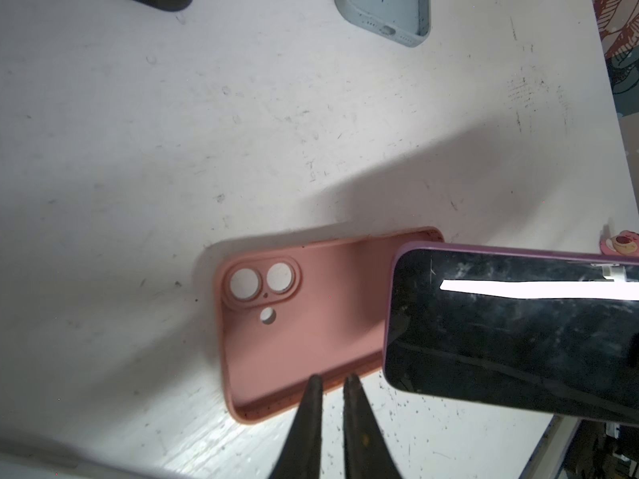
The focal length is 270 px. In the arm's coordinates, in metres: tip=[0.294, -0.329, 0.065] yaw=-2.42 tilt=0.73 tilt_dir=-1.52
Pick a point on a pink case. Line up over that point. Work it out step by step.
Pink case: pixel (303, 331)
Going straight down, the gripper lands at: (281, 347)
Gap right in the picture ≈ 0.012 m
Gap up in the picture ≈ 0.006 m
Picture right, in the arm's axes = (cos(yaw), sin(yaw)) = (cos(-2.42), sin(-2.42)) = (-0.751, -0.661)
Picture up, in the arm's axes = (-sin(yaw), cos(yaw)) = (0.661, -0.751)
Move = gap right * picture right + gap up * picture up = 0.012 * (-0.751, -0.661) + 0.006 * (0.661, -0.751) = (-0.005, -0.012) m
Target = tip + move = (0.294, -0.329) + (-0.005, -0.012) = (0.289, -0.341) m
Length of the move = sqrt((-0.005)^2 + (-0.012)^2) = 0.013 m
Lined up to begin with (within 0.02 m)? 0.013 < 0.02, so yes
